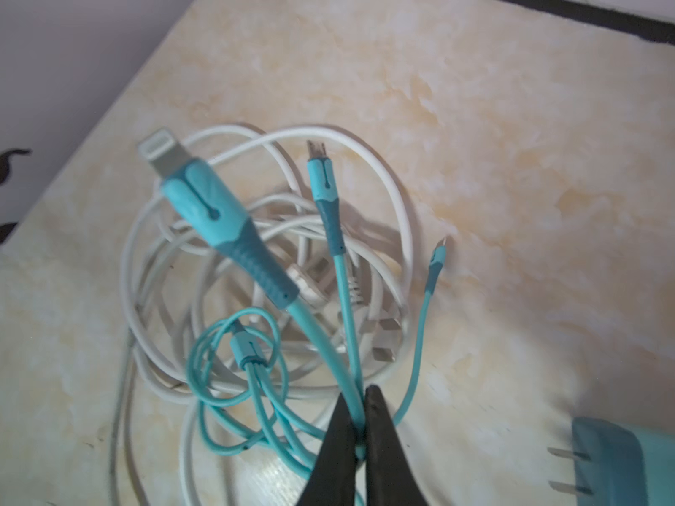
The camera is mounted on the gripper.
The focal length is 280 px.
Tell me the up/down offset of the teal charger relative to the end effector's line of sight in the wrist image.
Answer: Down 4.7 centimetres
Camera view: the teal charger left or right of the gripper?
Answer: Right
